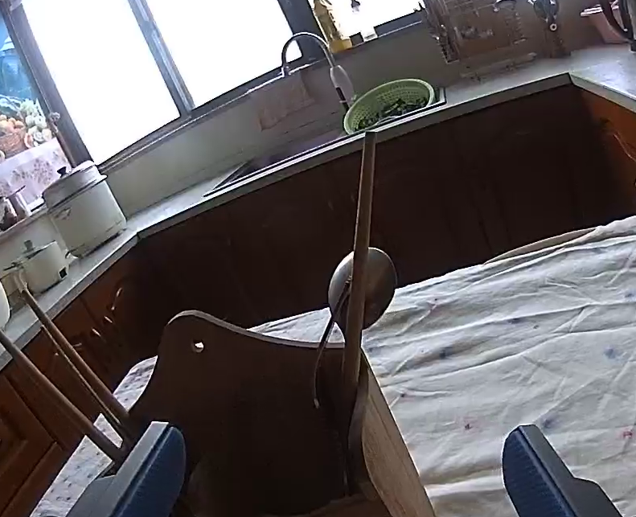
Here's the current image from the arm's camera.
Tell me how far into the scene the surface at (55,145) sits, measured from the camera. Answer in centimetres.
226.6

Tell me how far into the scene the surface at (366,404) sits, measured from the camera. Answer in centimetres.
19.5

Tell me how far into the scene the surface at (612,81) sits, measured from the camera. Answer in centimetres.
85.1

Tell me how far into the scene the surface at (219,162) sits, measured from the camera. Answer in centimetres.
208.6

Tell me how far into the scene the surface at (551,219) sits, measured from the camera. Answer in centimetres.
128.3

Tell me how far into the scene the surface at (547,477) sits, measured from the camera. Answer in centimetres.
8.6

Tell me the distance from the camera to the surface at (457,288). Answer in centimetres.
49.9

